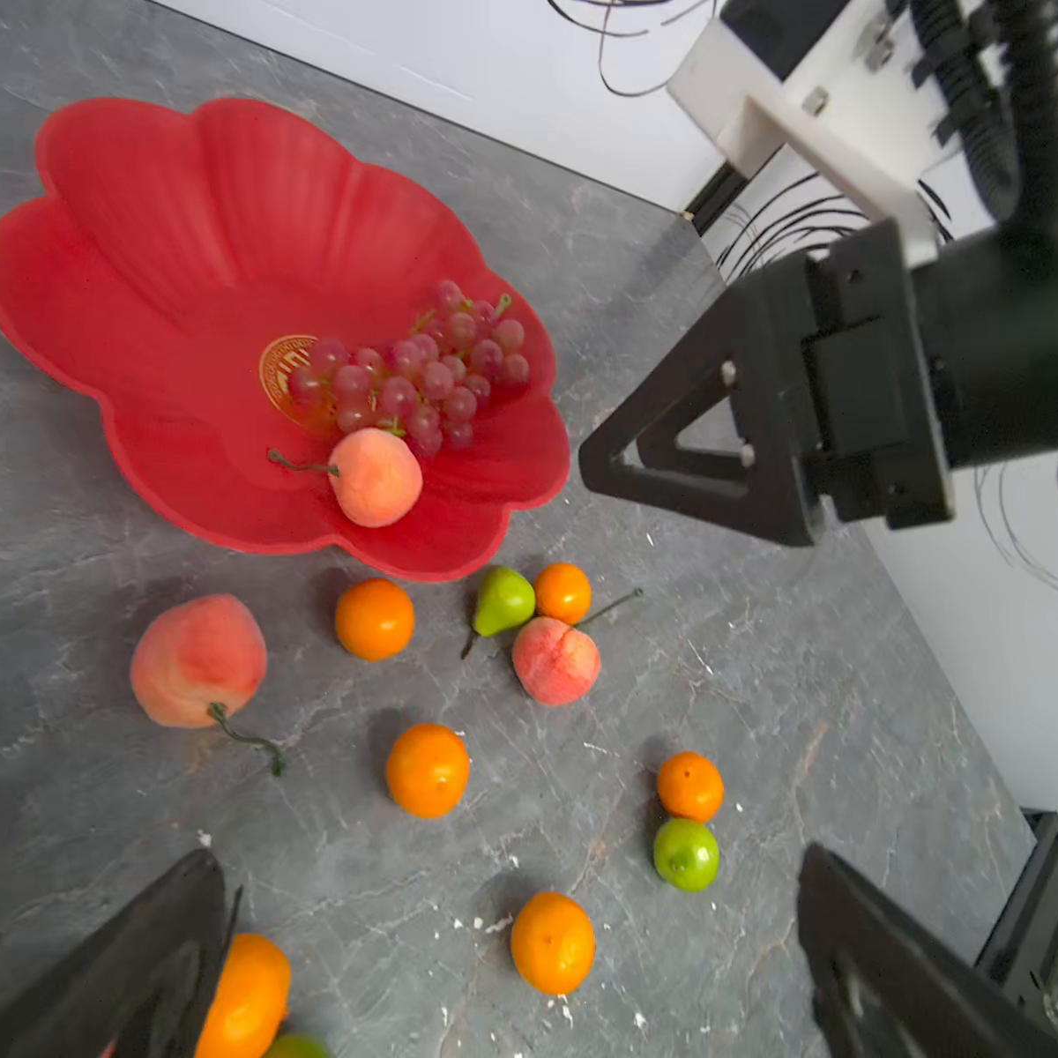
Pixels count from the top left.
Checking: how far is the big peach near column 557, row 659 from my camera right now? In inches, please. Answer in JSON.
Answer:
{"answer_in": 10.9}
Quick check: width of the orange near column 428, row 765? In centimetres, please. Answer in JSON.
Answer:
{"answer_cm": 3.2}
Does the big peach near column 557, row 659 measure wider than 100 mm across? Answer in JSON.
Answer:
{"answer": false}
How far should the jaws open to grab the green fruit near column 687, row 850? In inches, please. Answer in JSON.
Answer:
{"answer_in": 1.2}
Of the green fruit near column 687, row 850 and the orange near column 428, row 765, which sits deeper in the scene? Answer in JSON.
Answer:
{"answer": "green fruit"}
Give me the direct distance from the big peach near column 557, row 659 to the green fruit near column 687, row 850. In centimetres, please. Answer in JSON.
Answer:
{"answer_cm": 10.6}
